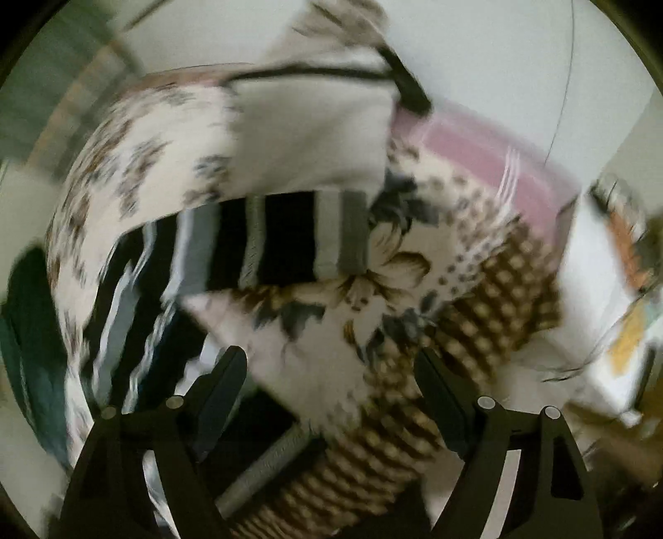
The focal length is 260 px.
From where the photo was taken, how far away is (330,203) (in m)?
0.23

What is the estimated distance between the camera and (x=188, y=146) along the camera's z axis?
341mm

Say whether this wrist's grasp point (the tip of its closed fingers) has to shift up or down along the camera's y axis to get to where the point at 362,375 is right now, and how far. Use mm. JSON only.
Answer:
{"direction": "down", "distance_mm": 48}

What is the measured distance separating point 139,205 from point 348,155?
1.270 ft

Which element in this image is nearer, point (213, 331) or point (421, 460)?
point (421, 460)

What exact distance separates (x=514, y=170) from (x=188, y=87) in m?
0.63

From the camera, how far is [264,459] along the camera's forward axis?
0.753ft

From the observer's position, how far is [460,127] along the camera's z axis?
232mm

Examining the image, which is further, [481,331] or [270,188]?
[270,188]

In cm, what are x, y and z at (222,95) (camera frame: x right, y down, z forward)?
(-19.6, -34.6, 34.2)

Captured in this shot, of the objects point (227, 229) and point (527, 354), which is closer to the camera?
point (527, 354)

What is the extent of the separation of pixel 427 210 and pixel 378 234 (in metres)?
0.06

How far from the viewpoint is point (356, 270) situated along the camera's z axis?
0.749 ft

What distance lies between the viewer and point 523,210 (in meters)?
0.20

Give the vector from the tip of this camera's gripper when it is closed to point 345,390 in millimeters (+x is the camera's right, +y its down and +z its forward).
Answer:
(14, 64, 94)

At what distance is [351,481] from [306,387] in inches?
4.50

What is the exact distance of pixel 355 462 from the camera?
0.20 m

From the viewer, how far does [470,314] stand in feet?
0.67

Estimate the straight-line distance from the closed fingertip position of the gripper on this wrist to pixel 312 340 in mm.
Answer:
109

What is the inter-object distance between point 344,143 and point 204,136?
270mm

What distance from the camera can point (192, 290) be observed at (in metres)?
0.28

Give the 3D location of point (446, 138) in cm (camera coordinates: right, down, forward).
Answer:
(13.3, -16.4, 23.2)

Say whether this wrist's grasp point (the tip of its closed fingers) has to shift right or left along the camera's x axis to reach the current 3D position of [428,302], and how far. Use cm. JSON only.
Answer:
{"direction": "right", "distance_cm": 8.8}

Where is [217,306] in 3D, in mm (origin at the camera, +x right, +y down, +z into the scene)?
(-127, 26, 269)

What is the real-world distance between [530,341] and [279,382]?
0.834 feet
